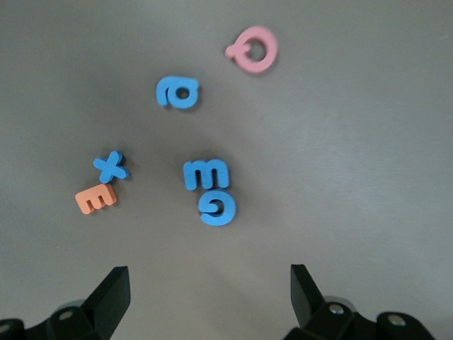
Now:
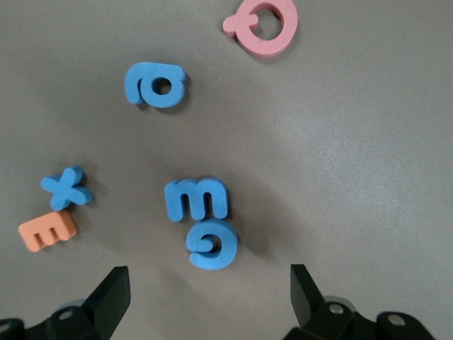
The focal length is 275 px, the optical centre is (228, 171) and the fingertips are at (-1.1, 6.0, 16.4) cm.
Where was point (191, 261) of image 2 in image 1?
[202, 219]
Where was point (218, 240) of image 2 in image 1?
[222, 203]
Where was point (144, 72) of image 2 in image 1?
[170, 83]
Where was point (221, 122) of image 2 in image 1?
[224, 119]
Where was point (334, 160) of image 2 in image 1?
[304, 145]
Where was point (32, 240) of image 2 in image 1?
[85, 205]
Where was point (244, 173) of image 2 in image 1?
[240, 155]
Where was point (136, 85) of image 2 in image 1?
[165, 92]
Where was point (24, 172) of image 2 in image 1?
[80, 155]
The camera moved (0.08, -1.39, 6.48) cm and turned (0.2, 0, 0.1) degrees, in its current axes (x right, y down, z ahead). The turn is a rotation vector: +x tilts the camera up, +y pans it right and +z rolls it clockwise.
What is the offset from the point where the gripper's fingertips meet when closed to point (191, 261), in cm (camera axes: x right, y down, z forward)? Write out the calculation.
Same point in image 1: (202, 219)
Lens distortion: small
Corrected for the turn = (202, 219) rotated by (-0.2, 0, -0.1) degrees = (202, 220)
Parallax in y = 220 − 261 = -41 px
Pixels from centre = 220 − 171 = 49 px
Depth = (focal length × move down − pixels from centre × move ahead) ÷ parallax = (275 × (-1.39) − 49 × 6.48) ÷ (-41) = (-382.25 − 317.52) ÷ (-41) = -699.77 ÷ (-41) = 17.1 cm
Right of the camera = (x − centre x) × depth ÷ focal length = (191 − 228) × 17.1 ÷ 275 = -2.3 cm
Down from the camera = (y − centre y) × depth ÷ focal length = (261 − 171) × 17.1 ÷ 275 = 5.6 cm
Offset = (right, down, depth) − fingertips = (-2.3, 5.6, 17.1) − (-1.1, 6.0, 16.4) = (-1.2, -0.4, 0.7) cm
Between the fingers? maybe
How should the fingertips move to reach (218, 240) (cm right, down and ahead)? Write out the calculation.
Same point in image 1: (222, 203)
Lens distortion: small
Corrected for the turn = (222, 203) rotated by (-0.2, 0, -0.1) degrees = (222, 204)
Parallax in y = 204 − 240 = -36 px
Pixels from centre = 204 − 171 = 33 px
Depth = (focal length × move down − pixels from centre × move ahead) ÷ parallax = (275 × (-1.39) − 33 × 6.48) ÷ (-36) = (-382.25 − 213.84) ÷ (-36) = -596.09 ÷ (-36) = 16.6 cm
Right of the camera = (x − centre x) × depth ÷ focal length = (218 − 228) × 16.6 ÷ 275 = -0.6 cm
Down from the camera = (y − centre y) × depth ÷ focal length = (240 − 171) × 16.6 ÷ 275 = 4.2 cm
Offset = (right, down, depth) − fingertips = (-0.6, 4.2, 16.6) − (-1.1, 6.0, 16.4) = (0.5, -1.8, 0.2) cm
Between the fingers? maybe
